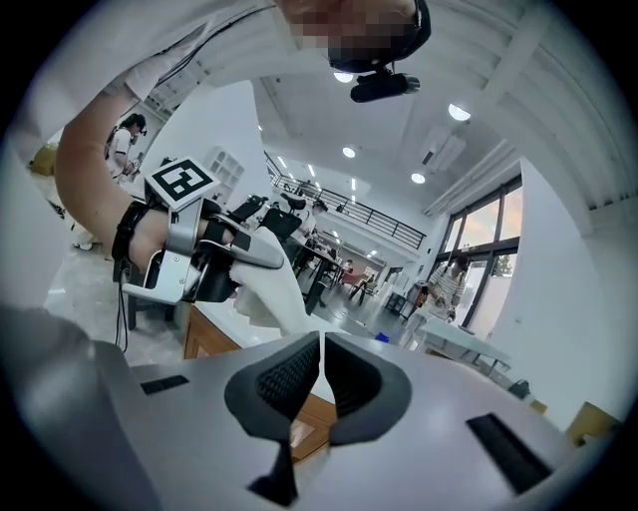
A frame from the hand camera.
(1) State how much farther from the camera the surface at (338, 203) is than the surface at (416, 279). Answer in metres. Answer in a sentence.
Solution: I'd say 1.29 m.
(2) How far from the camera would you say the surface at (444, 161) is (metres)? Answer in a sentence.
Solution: I'd estimate 2.71 m.
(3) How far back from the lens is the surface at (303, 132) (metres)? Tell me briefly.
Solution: About 3.84 m.
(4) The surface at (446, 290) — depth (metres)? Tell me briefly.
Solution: 1.45 m or so.
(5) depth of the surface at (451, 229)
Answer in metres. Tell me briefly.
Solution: About 3.58 m from the camera.
